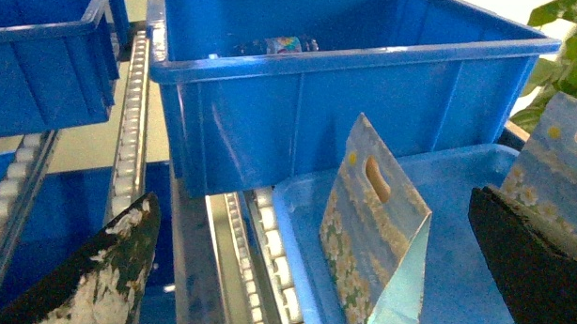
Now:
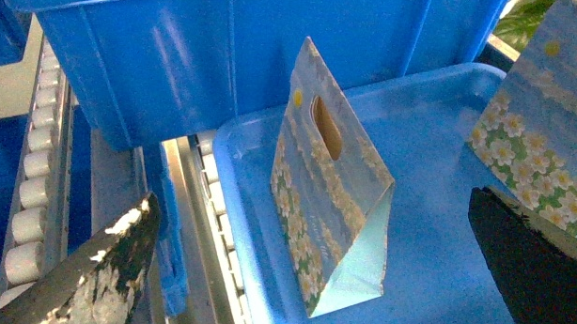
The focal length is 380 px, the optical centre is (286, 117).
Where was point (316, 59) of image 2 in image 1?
[368, 129]
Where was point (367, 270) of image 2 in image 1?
[407, 303]
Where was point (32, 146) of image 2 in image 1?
[117, 191]
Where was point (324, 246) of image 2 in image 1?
[373, 275]
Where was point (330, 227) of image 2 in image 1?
[378, 258]
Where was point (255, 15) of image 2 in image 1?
[317, 96]
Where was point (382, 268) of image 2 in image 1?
[420, 299]
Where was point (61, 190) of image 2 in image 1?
hidden
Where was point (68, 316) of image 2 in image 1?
on the gripper
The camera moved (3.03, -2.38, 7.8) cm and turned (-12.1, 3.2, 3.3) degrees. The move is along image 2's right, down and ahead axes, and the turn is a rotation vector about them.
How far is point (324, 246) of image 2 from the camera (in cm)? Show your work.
In image 1: (373, 275)
Lens distortion: small
Corrected for the turn = (373, 275) rotated by (12.1, -3.2, -3.3) degrees = (352, 182)
Shift in y = 182 - 246 = -64 px
Pixels from centre = 182 - 117 = 65 px
Depth = (focal length · move down - pixels from centre · move ahead) / shift = (380 · (-2.38) - 65 · 7.8) / (-64) = (-904.4 - 507) / (-64) = -1411.4 / (-64) = 22.1 cm
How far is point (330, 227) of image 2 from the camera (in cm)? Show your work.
In image 1: (378, 258)
Lens distortion: small
Corrected for the turn = (378, 258) rotated by (12.1, -3.2, -3.3) degrees = (357, 167)
Shift in y = 167 - 227 = -60 px
Pixels from centre = 167 - 117 = 50 px
Depth = (focal length · move down - pixels from centre · move ahead) / shift = (380 · (-2.38) - 50 · 7.8) / (-60) = (-904.4 - 390) / (-60) = -1294.4 / (-60) = 21.6 cm
